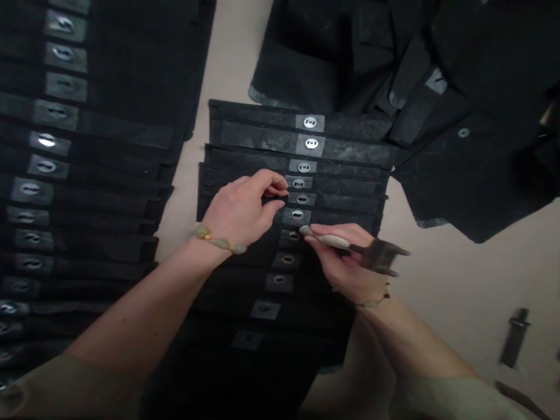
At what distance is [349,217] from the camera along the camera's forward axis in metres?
0.283

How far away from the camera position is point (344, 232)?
199mm

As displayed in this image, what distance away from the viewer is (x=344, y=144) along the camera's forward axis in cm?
26.9

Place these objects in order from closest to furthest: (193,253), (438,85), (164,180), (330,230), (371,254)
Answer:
(371,254) → (193,253) → (330,230) → (164,180) → (438,85)

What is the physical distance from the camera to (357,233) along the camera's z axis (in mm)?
203

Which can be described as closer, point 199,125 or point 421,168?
point 199,125

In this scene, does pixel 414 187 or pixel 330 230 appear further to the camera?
pixel 414 187

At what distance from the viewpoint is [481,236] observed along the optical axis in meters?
0.330

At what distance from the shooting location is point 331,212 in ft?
0.903

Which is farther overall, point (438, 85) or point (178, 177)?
point (438, 85)

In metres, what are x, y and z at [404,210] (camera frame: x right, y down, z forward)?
(0.196, 0.000, 0.301)

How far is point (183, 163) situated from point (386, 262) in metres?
0.261

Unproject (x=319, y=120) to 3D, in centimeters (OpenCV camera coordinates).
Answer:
(5.4, -16.3, 25.6)

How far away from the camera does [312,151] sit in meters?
0.261

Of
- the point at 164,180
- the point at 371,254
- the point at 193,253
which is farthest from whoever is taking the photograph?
the point at 164,180

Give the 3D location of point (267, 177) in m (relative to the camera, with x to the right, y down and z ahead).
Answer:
(-0.014, -0.046, 0.198)

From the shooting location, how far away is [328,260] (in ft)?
0.697

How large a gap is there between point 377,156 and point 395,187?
0.226 feet

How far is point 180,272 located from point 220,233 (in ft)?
0.197

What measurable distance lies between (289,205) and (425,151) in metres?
0.236

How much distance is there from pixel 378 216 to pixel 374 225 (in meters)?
0.020

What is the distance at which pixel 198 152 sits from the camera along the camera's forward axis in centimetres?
23.6

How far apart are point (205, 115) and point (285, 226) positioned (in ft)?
0.724
